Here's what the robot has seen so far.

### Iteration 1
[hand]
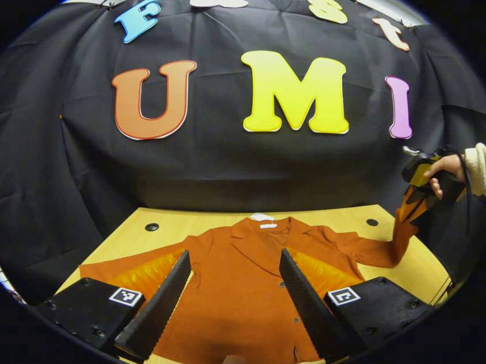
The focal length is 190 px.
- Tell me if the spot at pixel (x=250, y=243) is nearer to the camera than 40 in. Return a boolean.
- True
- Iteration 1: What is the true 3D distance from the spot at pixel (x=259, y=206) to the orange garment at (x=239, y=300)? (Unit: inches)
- 16.4 in

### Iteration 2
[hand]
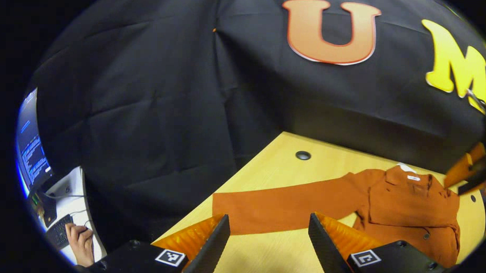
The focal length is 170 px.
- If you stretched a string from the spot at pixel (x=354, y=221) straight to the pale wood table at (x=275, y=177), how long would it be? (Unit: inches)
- 9.2 in
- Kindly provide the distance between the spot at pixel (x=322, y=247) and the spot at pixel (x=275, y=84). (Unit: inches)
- 21.8 in

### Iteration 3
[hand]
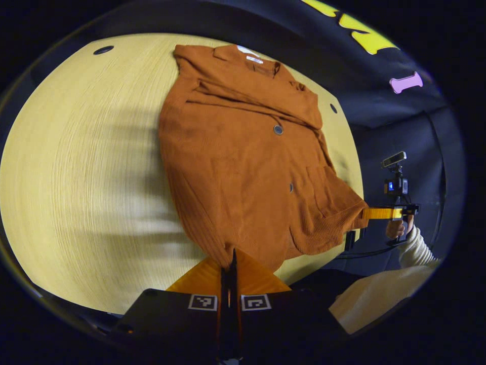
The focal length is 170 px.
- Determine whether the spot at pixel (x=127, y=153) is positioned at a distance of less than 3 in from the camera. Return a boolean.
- False
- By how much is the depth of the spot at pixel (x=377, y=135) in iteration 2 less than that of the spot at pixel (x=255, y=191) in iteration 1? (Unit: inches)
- 8.4 in
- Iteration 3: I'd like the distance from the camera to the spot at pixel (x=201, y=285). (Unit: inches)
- 2.8 in
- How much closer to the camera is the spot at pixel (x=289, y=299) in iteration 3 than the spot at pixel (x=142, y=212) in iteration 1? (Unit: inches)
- 24.5 in
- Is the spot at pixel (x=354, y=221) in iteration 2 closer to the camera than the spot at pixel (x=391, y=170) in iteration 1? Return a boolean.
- True
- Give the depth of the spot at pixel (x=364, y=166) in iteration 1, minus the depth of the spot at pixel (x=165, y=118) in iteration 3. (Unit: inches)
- 16.4 in
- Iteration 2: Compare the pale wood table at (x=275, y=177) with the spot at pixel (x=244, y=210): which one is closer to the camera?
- The spot at pixel (x=244, y=210)
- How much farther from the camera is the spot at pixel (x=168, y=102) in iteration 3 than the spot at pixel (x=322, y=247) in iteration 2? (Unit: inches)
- 3.2 in
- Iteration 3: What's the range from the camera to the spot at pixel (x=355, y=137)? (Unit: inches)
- 28.2 in
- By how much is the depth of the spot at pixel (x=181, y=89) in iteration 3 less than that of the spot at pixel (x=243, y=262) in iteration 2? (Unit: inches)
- 1.1 in
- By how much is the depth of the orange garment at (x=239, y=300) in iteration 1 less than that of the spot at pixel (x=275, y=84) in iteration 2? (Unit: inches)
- 9.2 in
